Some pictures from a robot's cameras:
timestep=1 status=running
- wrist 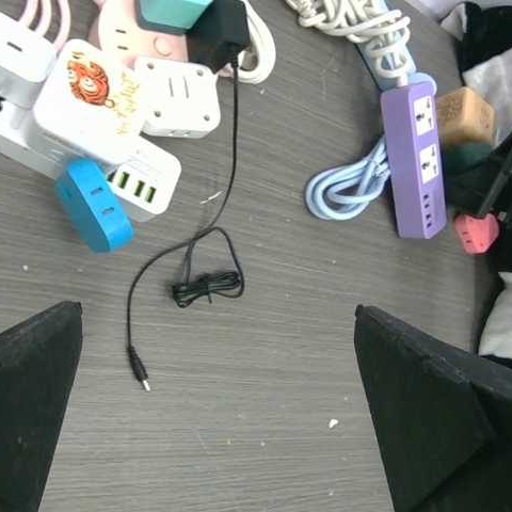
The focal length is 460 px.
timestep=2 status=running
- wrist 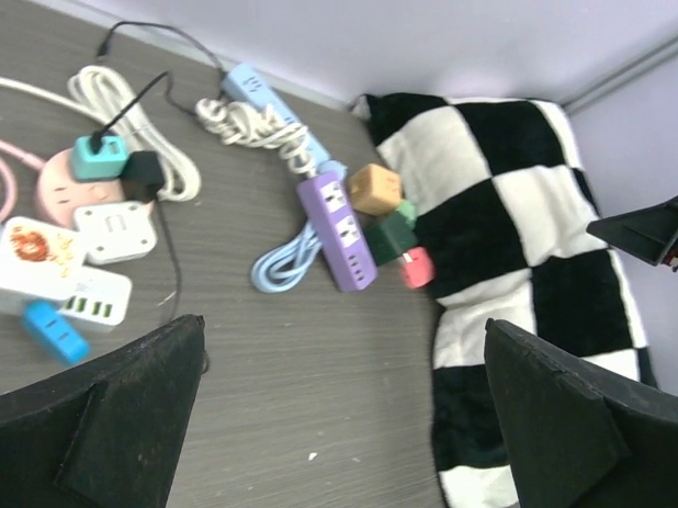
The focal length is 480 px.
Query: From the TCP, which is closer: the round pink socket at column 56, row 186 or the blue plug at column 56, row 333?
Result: The blue plug.
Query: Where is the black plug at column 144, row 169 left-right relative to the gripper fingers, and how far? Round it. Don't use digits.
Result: Eight inches left.
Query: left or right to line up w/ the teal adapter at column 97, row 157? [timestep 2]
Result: Left.
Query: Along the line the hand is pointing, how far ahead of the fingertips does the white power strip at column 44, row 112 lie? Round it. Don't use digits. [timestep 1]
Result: Five inches.
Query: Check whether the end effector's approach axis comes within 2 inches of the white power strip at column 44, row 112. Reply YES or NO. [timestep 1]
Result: NO.
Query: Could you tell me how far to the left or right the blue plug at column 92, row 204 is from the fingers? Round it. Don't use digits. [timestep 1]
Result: Three inches left.
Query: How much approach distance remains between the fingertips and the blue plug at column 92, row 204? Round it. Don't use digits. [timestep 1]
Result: Four inches.
